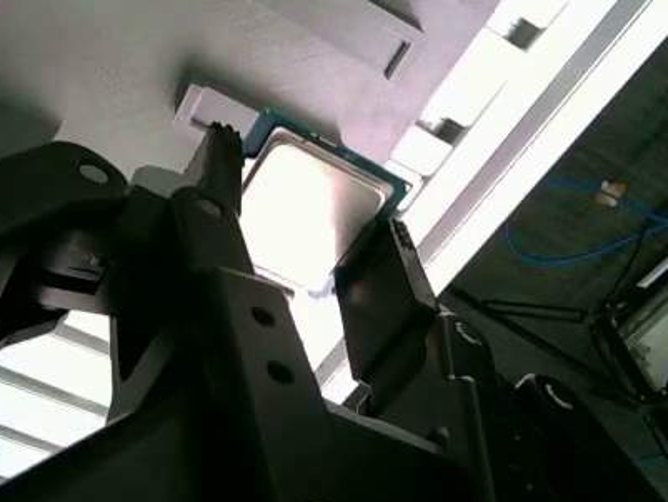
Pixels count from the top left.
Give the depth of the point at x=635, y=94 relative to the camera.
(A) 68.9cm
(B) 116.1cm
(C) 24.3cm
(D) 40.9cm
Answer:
(B)
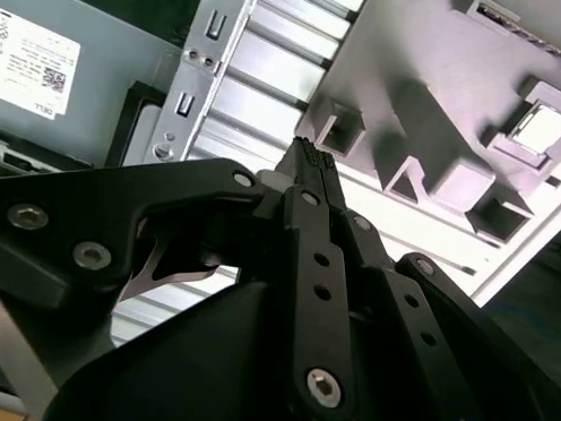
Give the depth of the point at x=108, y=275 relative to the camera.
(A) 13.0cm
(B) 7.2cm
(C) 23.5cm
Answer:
(B)
